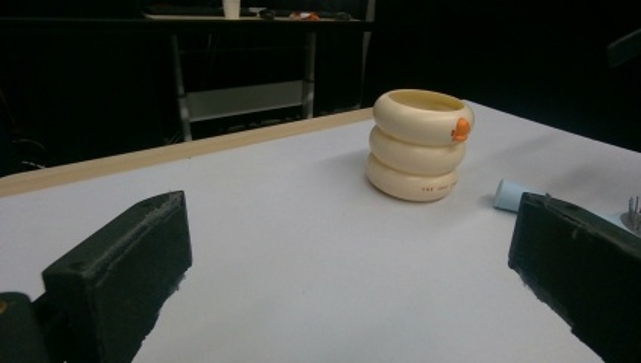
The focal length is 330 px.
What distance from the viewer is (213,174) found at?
380mm

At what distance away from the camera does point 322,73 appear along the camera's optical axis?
7.599ft

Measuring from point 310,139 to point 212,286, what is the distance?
0.289 m

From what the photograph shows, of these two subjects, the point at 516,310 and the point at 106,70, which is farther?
the point at 106,70

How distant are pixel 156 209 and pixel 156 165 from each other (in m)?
0.358

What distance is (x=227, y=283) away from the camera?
242mm

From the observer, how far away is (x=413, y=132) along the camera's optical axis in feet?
1.022

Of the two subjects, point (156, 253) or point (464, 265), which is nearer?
point (156, 253)

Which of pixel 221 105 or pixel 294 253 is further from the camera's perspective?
pixel 221 105

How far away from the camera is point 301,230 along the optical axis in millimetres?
301

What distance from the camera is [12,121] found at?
1.247m

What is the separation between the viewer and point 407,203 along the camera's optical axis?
0.352m

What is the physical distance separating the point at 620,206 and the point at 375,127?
0.984 ft

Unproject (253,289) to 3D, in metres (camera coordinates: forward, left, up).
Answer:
(0.239, 0.049, -0.079)

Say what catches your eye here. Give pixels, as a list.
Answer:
- brush [517,194]

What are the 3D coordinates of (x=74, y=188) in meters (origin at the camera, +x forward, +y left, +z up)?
(0.337, 0.254, -0.007)

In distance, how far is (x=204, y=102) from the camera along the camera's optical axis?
65.21 inches

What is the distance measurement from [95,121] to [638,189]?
5.242 ft
